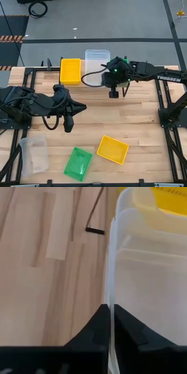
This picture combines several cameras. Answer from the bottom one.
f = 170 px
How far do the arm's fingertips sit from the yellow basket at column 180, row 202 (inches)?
10.9 inches
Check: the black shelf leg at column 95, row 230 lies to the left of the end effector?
Yep
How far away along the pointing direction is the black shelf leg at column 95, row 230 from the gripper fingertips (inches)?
13.3 inches
